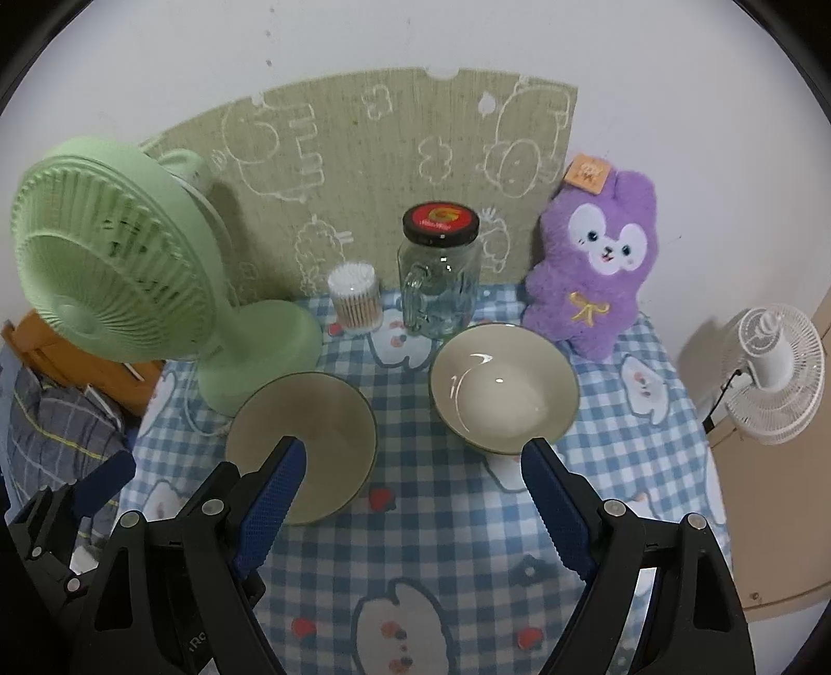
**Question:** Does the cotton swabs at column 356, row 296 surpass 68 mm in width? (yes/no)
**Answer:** No.

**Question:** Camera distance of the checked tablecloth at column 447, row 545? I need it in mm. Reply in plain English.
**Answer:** The camera sees the checked tablecloth at column 447, row 545 at a depth of 233 mm.

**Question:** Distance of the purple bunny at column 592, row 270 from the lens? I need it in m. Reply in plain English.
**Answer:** The camera sees the purple bunny at column 592, row 270 at a depth of 0.277 m.

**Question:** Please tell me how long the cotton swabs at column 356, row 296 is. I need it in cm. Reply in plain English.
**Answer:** The longest side of the cotton swabs at column 356, row 296 is approximately 8.1 cm.

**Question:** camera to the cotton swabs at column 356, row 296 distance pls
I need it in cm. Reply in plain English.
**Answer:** The distance from the camera to the cotton swabs at column 356, row 296 is 33.1 cm.

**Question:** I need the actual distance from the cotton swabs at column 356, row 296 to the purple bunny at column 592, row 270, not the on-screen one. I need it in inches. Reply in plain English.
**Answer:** A string stretched from the cotton swabs at column 356, row 296 to the purple bunny at column 592, row 270 would measure 9.7 in.

